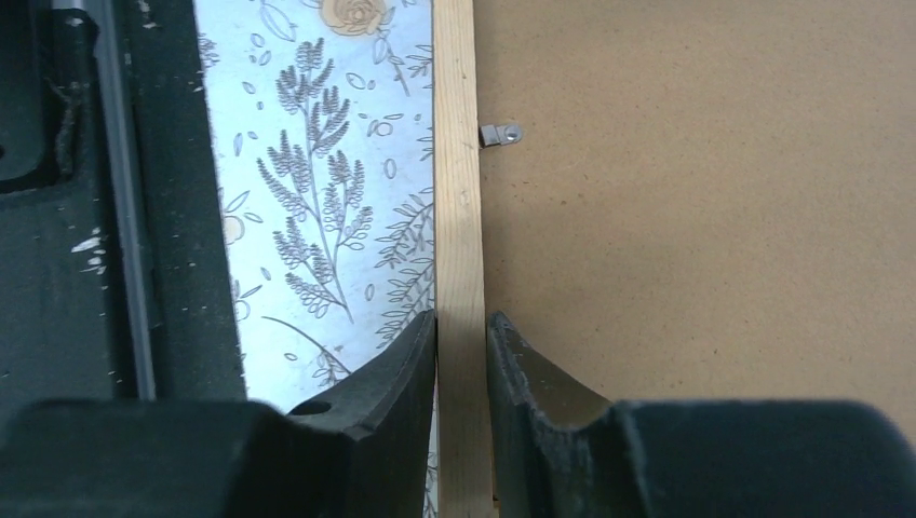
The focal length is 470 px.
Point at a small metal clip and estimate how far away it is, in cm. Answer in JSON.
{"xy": [497, 135], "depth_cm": 17.0}
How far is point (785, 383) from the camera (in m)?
0.161
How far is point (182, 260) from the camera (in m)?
0.163
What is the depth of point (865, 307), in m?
0.170
